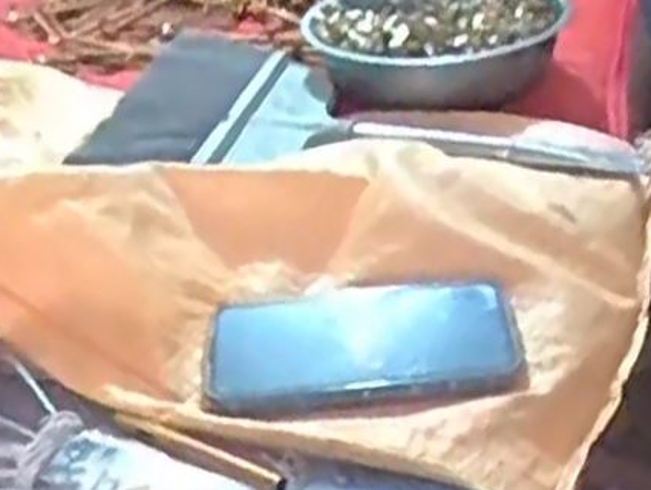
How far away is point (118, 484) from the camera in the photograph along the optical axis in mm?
462

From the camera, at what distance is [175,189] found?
649 millimetres

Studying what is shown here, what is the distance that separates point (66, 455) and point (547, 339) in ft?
0.83

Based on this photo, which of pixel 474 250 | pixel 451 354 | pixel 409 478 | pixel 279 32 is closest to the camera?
pixel 409 478

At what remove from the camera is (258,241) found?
0.66 metres

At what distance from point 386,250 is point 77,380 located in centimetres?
18.9

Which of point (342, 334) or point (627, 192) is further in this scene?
point (627, 192)

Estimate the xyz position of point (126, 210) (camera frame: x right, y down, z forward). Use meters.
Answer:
(-0.110, -0.019, 0.609)

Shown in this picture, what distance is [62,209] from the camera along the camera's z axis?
59.1cm

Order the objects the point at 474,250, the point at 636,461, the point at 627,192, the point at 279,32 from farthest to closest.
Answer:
the point at 636,461
the point at 279,32
the point at 627,192
the point at 474,250

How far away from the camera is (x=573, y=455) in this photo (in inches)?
20.74

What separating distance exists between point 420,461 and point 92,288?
20.0 cm

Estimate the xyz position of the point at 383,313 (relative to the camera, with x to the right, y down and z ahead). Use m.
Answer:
(0.031, 0.036, 0.571)

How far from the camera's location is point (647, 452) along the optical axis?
1.14m

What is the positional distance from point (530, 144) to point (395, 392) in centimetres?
25.6

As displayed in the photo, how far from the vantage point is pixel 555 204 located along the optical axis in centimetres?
65.1

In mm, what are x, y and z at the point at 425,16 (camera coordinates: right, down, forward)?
(84, -193, 902)

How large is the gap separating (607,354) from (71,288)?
11.33 inches

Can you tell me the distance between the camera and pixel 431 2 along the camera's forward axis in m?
0.91

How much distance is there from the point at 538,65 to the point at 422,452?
1.349ft

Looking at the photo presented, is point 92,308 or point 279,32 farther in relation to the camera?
point 279,32

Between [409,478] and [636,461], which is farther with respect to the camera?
[636,461]

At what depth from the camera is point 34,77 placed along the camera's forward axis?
0.87 metres
